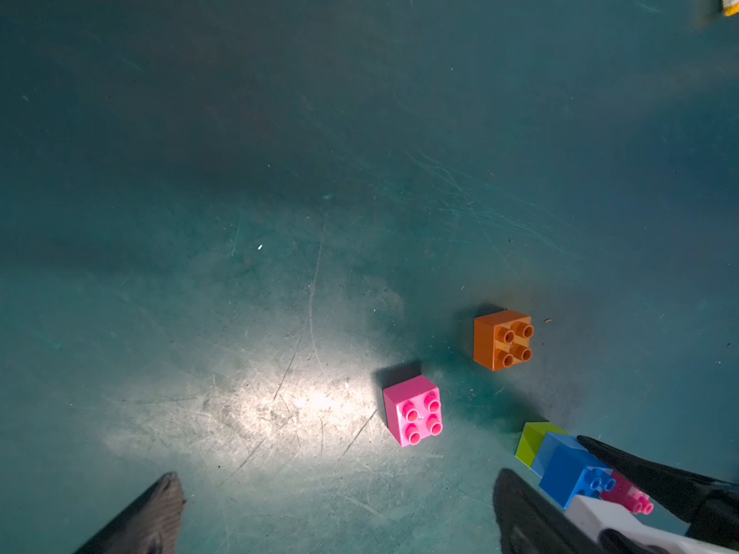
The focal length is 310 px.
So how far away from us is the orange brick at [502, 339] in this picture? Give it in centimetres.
21.3 cm
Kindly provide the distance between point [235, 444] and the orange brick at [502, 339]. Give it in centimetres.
17.9 cm
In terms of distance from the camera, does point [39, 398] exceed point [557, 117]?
no
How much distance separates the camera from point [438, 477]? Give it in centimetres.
24.5 cm
